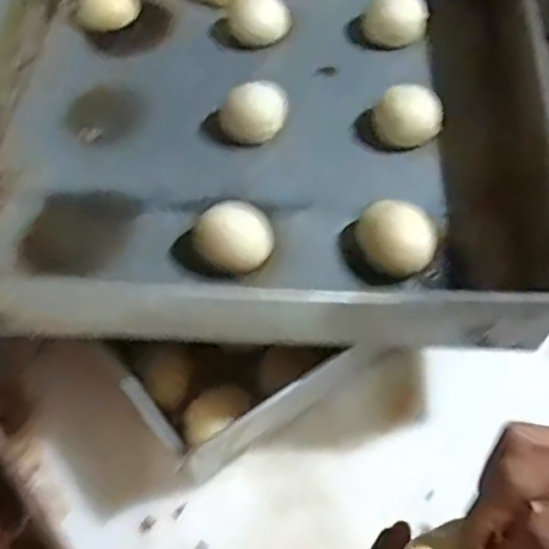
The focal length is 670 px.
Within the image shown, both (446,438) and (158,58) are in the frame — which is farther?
(158,58)

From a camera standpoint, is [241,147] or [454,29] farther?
[454,29]

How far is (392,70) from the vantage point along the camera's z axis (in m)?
0.565

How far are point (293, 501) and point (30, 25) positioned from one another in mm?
462

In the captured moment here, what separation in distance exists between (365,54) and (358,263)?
219mm

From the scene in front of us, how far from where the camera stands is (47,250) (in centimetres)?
48.9

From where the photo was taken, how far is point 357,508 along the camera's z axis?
44.3cm

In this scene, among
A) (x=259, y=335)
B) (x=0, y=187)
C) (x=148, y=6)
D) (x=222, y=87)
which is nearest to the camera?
(x=259, y=335)

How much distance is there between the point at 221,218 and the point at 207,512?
0.200 m

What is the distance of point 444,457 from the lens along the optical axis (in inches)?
18.11

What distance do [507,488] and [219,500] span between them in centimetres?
23.7

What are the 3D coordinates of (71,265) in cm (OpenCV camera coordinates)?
(-14.8, -0.6, 49.0)

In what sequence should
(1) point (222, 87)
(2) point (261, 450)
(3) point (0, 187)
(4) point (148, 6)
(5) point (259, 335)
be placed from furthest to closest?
(4) point (148, 6) → (1) point (222, 87) → (3) point (0, 187) → (2) point (261, 450) → (5) point (259, 335)

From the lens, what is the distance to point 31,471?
0.476 meters

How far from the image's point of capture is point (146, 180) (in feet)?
1.743

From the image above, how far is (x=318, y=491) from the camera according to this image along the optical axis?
1.475 feet

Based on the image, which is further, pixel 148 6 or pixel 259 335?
pixel 148 6

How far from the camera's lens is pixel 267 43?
592 mm

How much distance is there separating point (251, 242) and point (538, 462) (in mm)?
245

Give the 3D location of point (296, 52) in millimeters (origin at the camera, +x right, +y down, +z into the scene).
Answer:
(19, -189, 585)

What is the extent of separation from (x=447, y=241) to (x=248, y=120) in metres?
0.176

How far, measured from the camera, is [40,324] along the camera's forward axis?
41.5 centimetres

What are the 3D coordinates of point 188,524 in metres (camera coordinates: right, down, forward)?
(-0.058, 0.169, 0.441)
